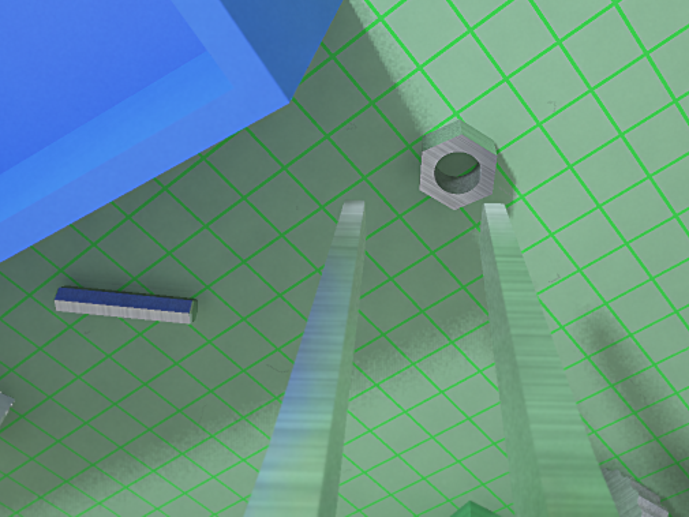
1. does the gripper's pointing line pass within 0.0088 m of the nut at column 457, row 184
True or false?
False
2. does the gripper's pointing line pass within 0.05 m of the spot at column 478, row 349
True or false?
False
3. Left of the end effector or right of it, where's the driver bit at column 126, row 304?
Left
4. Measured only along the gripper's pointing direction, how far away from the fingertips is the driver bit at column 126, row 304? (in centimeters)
5 cm
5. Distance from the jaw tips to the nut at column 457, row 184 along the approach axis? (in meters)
0.05 m
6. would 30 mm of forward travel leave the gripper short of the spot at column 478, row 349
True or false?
True
